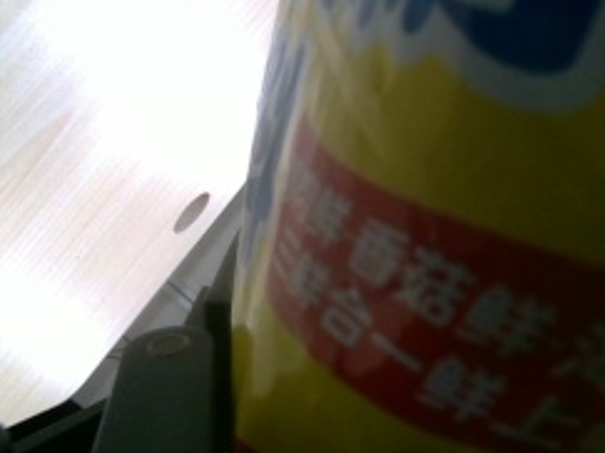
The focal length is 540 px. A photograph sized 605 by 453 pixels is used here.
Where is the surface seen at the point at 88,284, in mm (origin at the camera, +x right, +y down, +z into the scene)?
(-155, 43, 402)

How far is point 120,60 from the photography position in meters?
0.28

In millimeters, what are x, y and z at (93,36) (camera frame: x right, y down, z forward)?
(-94, -86, 247)

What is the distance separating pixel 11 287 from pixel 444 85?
32.8cm

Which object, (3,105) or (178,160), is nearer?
(3,105)

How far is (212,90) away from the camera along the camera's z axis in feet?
1.26

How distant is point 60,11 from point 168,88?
11.3cm

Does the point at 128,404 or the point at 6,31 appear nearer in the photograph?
the point at 128,404

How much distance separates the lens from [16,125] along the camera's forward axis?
9.41 inches

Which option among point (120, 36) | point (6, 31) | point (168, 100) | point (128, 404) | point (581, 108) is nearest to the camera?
point (581, 108)

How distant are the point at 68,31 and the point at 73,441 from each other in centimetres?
19.9

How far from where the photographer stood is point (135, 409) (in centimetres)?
7.2

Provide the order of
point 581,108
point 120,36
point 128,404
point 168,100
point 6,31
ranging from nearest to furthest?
point 581,108 → point 128,404 → point 6,31 → point 120,36 → point 168,100

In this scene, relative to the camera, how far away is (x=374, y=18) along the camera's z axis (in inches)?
2.01

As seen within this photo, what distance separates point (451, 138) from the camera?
0.05m

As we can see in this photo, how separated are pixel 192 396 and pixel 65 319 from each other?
37.2cm

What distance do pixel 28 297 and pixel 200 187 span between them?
0.18 metres

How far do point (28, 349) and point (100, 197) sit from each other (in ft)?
0.42

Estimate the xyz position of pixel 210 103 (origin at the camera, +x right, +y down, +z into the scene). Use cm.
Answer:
(-6.6, -8.9, 39.5)

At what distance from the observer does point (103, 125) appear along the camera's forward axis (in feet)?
0.98

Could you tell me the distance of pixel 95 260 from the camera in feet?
1.27

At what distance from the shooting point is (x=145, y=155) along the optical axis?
0.36 m

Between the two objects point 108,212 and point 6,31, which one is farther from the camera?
point 108,212
